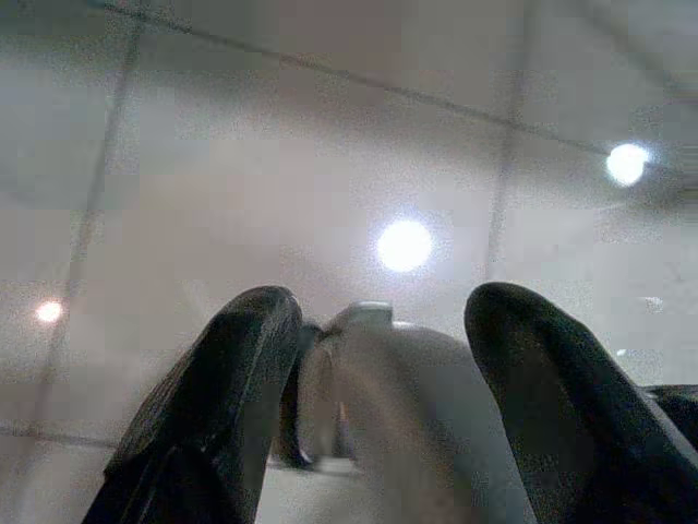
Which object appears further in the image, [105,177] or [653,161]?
[653,161]

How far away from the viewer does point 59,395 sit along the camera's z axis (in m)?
0.554

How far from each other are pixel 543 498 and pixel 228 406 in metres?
0.054

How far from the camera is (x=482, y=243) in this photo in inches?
28.62

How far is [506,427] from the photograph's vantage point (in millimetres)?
90

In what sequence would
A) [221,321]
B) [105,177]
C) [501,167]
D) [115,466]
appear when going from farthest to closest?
[501,167], [105,177], [221,321], [115,466]

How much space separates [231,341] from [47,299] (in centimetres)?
60.5

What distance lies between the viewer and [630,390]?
0.065 meters

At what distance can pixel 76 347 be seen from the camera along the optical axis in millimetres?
559

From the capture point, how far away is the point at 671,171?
0.852 meters

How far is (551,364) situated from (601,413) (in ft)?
0.036

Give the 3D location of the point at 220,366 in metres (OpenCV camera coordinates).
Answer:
(-0.020, 0.016, 0.068)

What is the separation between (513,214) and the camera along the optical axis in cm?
76.9

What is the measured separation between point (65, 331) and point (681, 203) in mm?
1051

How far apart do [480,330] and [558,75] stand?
0.887m

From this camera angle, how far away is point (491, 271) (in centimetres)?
73.0

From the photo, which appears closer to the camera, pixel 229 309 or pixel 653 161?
pixel 229 309

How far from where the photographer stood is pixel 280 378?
0.300ft

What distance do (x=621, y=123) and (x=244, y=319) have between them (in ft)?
3.184

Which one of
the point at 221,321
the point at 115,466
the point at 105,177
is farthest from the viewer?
the point at 105,177

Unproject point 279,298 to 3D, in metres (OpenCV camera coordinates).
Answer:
(-0.015, 0.008, 0.093)

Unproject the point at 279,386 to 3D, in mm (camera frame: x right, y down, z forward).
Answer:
(-15, 26, 91)
